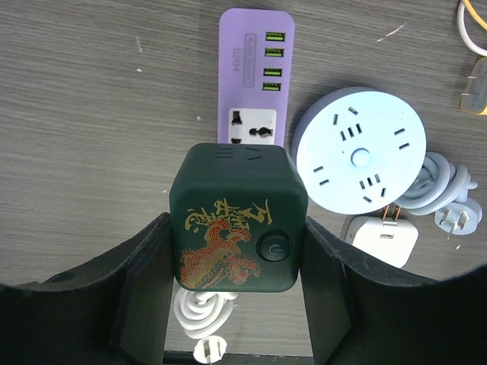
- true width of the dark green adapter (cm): 5.3
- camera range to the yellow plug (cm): 23.5
